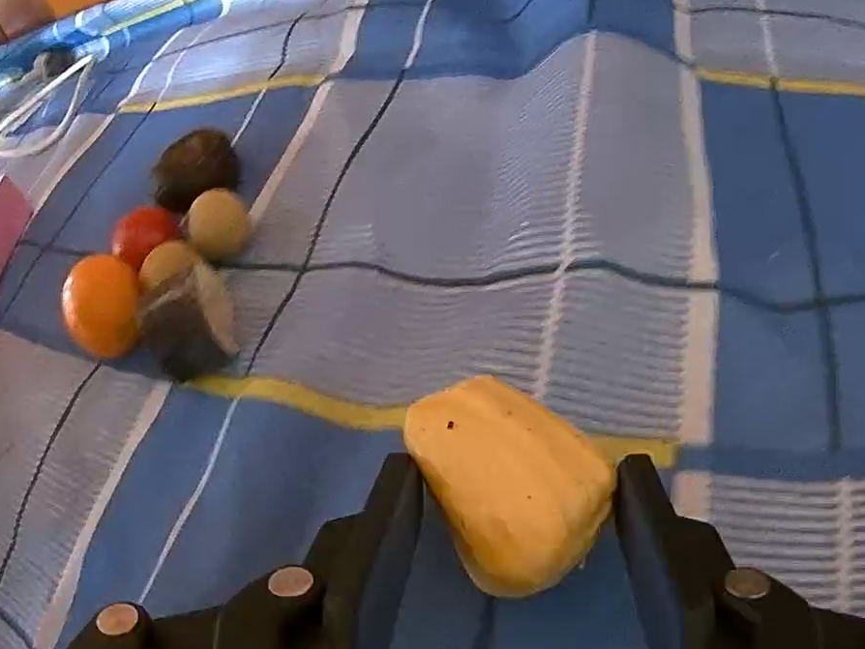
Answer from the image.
[request] In a horizontally flipped, selfie-style version of this photo, is the dark round fruit near (193, 165) on the right or left?
[a] left
[b] right
[reply] b
[request] If a function returns true when its first argument is nearer the camera, does `check(the yellow fruit near (521, 488), the dark round fruit near (193, 165))` return true?
[a] no
[b] yes
[reply] b
[request] Reading the picture like a line of English text, which of the dark round fruit near (193, 165) or the yellow fruit near (521, 488) would you reach last?
[a] the dark round fruit
[b] the yellow fruit
[reply] b
[request] If the true camera distance of the yellow fruit near (521, 488) were mistakenly recorded as the distance of the dark round fruit near (193, 165), would the recorded value for the dark round fruit near (193, 165) be too high or too low?
[a] too high
[b] too low
[reply] b
